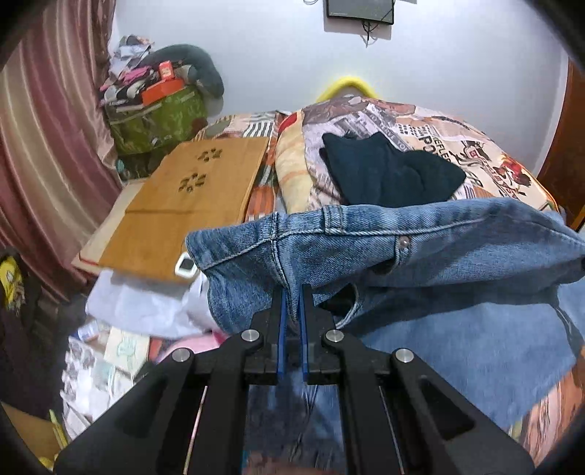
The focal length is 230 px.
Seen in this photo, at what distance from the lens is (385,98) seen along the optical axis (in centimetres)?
122.2

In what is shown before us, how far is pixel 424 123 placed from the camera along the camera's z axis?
0.571 metres

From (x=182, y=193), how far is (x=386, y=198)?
0.453 metres

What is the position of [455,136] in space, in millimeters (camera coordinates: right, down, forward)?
(536, -328, 540)

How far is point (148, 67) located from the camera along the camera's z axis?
82.9 centimetres

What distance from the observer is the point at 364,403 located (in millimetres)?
46

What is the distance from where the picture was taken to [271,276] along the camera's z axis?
0.393 feet

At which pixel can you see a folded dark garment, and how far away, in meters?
[391,175], 0.414 meters

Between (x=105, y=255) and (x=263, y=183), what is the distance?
1.421ft

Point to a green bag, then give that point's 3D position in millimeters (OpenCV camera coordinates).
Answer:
(161,117), at (-747, -675, 986)

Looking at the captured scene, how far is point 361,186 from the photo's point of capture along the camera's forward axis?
42.0 centimetres

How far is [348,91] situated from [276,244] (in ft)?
4.929

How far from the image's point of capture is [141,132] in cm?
104.3

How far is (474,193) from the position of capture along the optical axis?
1.008 ft

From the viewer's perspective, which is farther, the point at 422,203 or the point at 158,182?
the point at 158,182

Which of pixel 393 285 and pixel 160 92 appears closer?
pixel 393 285

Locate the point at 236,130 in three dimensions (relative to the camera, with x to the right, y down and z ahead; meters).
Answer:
(-0.215, -0.401, 0.772)

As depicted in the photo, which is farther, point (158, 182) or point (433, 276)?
point (158, 182)

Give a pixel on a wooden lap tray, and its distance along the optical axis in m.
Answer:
[190,197], 0.480 m

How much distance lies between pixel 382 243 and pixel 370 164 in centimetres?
39.9
